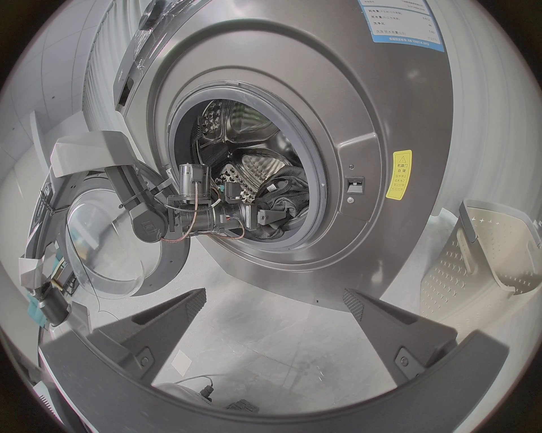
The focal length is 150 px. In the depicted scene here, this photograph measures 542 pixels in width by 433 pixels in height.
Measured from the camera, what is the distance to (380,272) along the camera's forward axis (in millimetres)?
211

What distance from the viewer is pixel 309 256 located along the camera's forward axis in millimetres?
275

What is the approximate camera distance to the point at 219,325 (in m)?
0.481

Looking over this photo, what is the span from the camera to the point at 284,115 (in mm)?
132

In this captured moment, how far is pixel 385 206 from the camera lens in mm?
141

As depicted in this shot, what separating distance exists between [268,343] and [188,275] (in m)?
0.574

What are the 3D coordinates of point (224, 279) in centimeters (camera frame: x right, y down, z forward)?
(-22.1, 30.6, 65.6)

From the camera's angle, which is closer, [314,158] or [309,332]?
[314,158]

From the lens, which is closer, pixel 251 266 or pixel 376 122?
pixel 376 122

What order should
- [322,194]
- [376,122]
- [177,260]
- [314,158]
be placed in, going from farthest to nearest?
[177,260] → [322,194] → [314,158] → [376,122]

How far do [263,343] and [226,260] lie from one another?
0.322 metres

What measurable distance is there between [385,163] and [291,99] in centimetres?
11.2

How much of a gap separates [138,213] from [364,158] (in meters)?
0.291

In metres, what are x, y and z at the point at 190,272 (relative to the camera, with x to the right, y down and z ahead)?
(-0.459, 0.325, 0.745)

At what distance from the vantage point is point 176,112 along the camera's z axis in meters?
0.176

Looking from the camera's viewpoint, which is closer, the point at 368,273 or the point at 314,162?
the point at 314,162

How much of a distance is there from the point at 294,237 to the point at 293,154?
0.299 meters

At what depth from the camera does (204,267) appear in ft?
2.460

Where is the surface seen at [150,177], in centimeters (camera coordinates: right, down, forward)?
(-28.1, -9.1, 27.7)

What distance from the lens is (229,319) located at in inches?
19.39

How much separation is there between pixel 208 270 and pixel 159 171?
0.585 metres

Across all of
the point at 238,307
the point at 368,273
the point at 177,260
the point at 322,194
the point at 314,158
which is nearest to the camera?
the point at 314,158

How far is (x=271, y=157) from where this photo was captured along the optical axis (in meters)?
0.488
